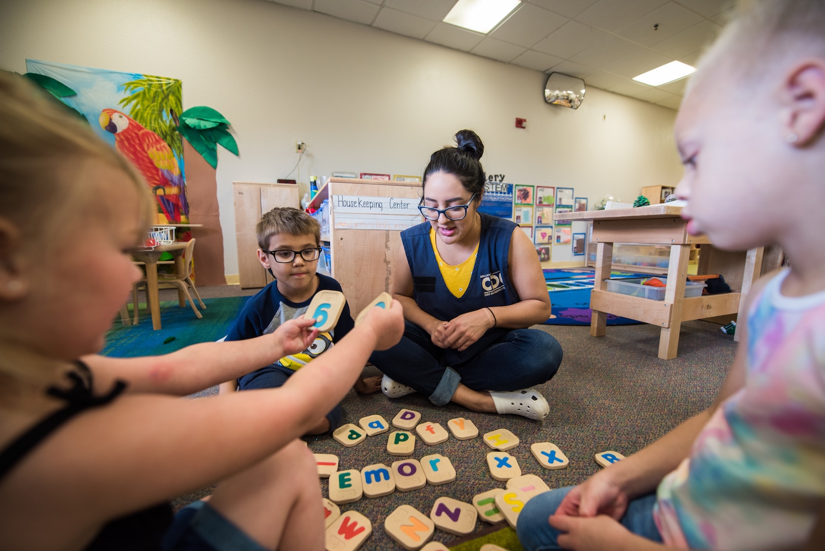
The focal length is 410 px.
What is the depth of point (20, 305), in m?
0.46
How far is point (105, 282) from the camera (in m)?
0.49
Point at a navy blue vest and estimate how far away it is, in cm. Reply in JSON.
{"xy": [479, 286], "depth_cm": 128.7}
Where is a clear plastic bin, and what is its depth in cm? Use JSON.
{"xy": [648, 290], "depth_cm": 177.7}
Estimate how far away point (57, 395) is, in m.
0.47
